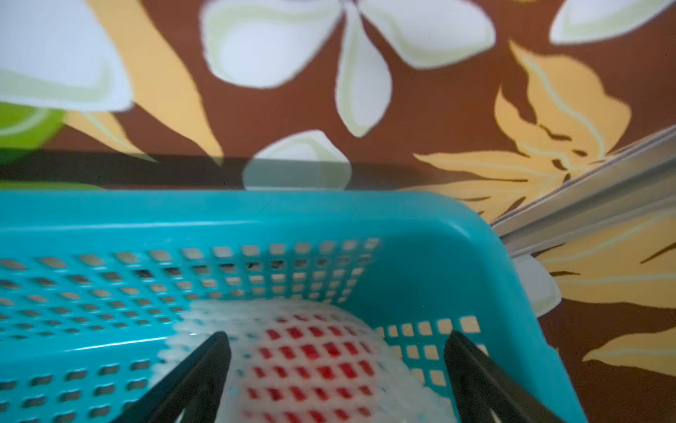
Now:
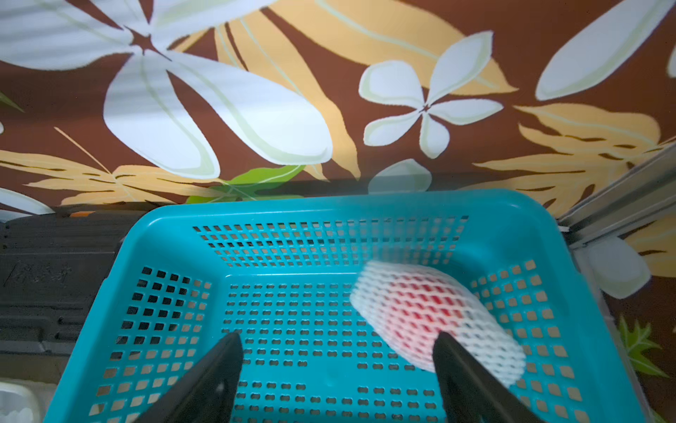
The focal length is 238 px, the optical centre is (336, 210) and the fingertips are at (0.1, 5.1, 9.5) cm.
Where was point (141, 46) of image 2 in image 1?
out of view
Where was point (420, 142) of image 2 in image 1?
[337, 96]
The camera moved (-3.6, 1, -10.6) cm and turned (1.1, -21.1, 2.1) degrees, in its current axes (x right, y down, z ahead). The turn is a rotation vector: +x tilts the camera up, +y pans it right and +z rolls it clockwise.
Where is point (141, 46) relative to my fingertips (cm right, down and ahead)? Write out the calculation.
Match in image 1: out of view, so can't triangulate
Estimated depth ≈ 13.9 cm
Right of the camera ≈ -11.4 cm
Down from the camera ≈ -9.0 cm
From the fingertips = (right, down, depth) - fingertips = (-11.4, -9.0, 13.9) - (0.1, 5.1, 9.5) = (-11.5, -14.1, 4.4) cm
Between the fingers? no
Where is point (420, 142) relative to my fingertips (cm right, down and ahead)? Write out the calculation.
Match in image 1: (337, 96)
Lens distortion: small
Without the rotation = (337, 96) rotated by (-1.1, 21.1, -2.1) degrees = (424, 92)
Parallax in y = 92 - 142 = -50 px
Pixels from centre = 92 - 210 = -118 px
Depth = (focal length × move down - pixels from centre × move ahead) / parallax = (238 × 1 - (-118) × (-10.6)) / (-50) = (238 - 1250.8) / (-50) = -1012.8 / (-50) = 20.3 cm
Right of the camera ≈ 7.1 cm
Down from the camera ≈ -5.4 cm
From the fingertips = (right, down, depth) - fingertips = (7.1, -5.4, 20.3) - (0.1, 5.1, 9.5) = (7.0, -10.5, 10.8) cm
Between the fingers? no
